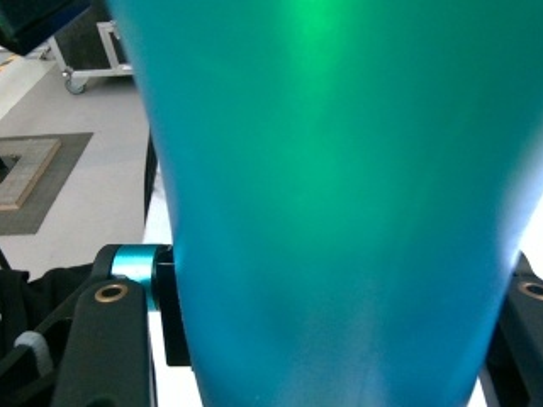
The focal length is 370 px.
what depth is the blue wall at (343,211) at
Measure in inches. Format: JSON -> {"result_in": 1.9}
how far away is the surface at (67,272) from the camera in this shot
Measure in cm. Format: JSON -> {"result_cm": 38.2}
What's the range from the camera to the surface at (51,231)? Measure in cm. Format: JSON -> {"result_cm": 128.9}
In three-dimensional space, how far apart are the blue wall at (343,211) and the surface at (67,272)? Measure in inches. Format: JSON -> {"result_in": 16.2}
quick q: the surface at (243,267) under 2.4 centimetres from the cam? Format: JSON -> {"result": false}
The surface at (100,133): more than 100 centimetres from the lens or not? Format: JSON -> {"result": true}
